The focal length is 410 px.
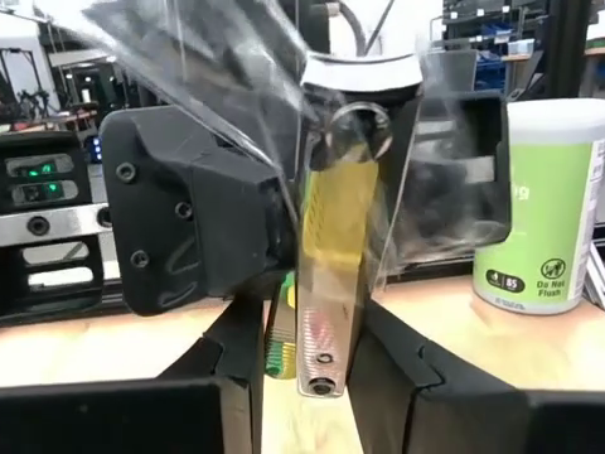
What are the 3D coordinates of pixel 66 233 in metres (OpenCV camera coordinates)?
(-0.076, 0.002, 0.125)

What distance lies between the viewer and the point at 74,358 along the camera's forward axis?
42.4 cm

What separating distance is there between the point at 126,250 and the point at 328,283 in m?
0.068

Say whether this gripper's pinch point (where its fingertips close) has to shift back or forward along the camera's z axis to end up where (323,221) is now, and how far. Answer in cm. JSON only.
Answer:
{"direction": "back", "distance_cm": 3.5}

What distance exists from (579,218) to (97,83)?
18.670ft

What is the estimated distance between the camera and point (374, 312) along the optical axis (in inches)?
3.48

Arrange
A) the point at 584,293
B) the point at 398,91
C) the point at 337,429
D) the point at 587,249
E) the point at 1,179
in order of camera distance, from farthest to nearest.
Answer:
1. the point at 584,293
2. the point at 587,249
3. the point at 337,429
4. the point at 1,179
5. the point at 398,91

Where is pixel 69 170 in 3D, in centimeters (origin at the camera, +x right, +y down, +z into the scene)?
(-7.9, -1.9, 13.2)

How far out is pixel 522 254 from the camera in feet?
1.420

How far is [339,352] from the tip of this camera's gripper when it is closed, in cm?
2.7

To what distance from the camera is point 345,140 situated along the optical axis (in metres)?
0.069

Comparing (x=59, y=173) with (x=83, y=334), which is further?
(x=83, y=334)

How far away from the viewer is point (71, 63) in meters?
4.806

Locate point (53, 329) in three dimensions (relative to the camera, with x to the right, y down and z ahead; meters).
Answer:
(-0.311, 0.128, 0.480)

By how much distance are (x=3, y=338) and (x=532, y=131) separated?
2.045ft

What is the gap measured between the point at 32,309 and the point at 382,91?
131 millimetres

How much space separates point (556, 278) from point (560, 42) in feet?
0.818

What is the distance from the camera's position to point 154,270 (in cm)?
11.8

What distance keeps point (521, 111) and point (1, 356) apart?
2.013 ft

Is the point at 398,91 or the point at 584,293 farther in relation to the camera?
the point at 584,293

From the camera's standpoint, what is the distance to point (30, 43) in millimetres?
4598

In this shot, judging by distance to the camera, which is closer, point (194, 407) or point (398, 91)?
point (194, 407)

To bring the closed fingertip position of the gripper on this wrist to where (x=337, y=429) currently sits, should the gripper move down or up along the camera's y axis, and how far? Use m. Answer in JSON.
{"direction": "down", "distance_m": 0.140}

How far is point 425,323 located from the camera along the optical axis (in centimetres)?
45.0

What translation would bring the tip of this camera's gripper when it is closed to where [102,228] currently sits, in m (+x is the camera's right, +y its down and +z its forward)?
(-0.065, -0.020, 0.017)

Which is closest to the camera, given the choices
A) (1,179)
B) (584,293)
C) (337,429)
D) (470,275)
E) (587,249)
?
(1,179)

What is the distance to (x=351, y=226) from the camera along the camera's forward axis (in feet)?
0.248
